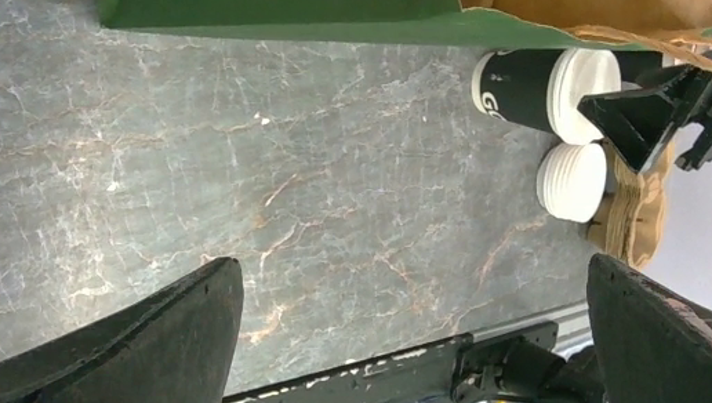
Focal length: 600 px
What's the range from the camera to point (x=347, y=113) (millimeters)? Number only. 478
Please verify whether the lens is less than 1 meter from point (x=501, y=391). Yes.
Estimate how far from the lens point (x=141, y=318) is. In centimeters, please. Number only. 10
